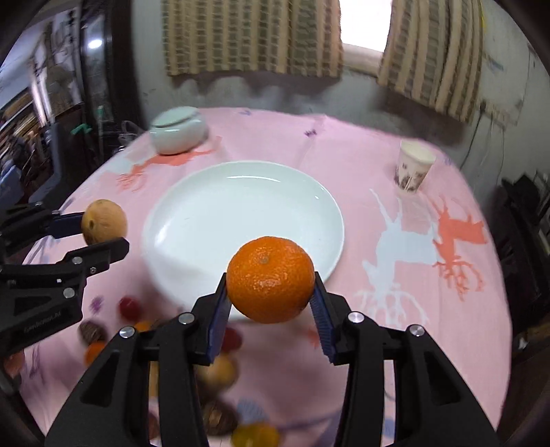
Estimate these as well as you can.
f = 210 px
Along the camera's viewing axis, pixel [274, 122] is 50.4 centimetres out.
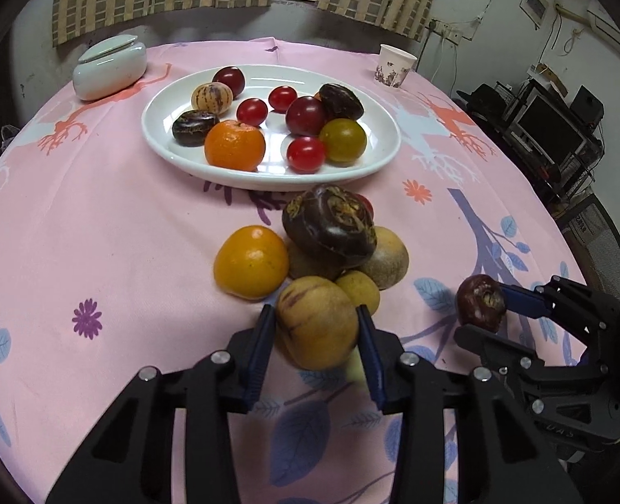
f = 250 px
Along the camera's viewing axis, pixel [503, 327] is 16.3 centimetres out.
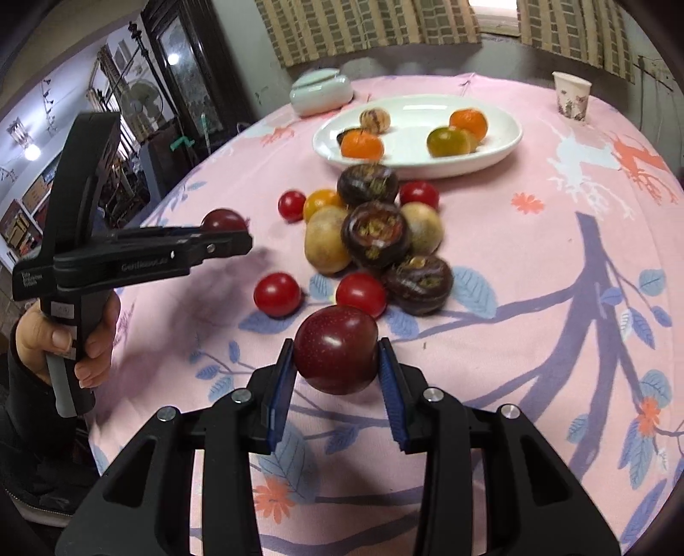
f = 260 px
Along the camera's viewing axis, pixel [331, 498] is 10.0 centimetres out.
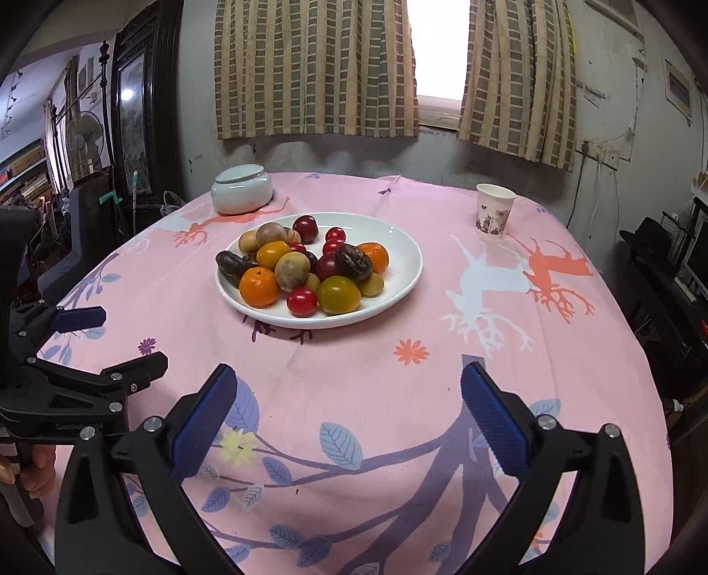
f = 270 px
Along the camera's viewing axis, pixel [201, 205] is 56.3 centimetres out.
